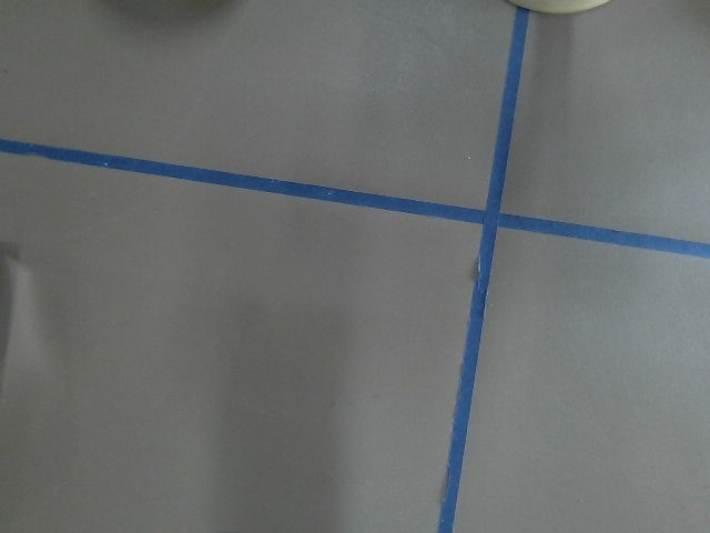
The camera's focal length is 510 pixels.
From the lens, the spot at (x=352, y=433) is about 14.4 in away.
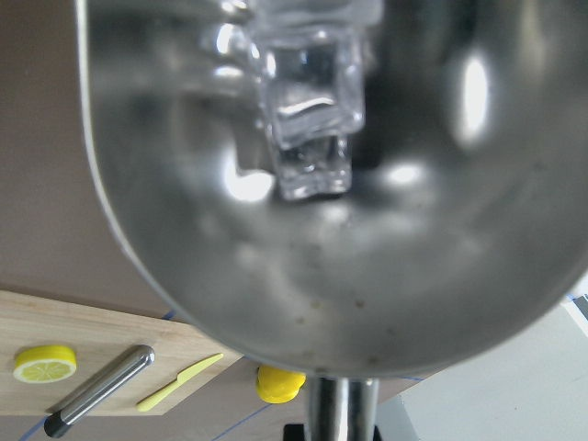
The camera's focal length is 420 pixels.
From the lens, the spot at (x=58, y=162) is about 12.0 in away.
